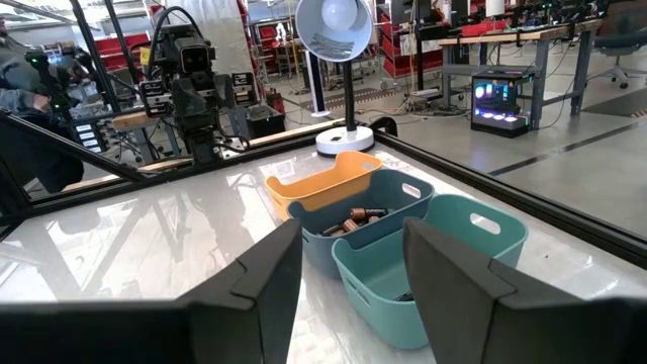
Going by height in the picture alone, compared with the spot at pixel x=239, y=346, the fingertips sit higher.
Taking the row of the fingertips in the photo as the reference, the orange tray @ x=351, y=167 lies above it.
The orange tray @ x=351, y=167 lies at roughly 51.2 cm from the camera.
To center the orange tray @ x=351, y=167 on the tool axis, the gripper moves 3.3 cm to the right and 10.0 cm down.
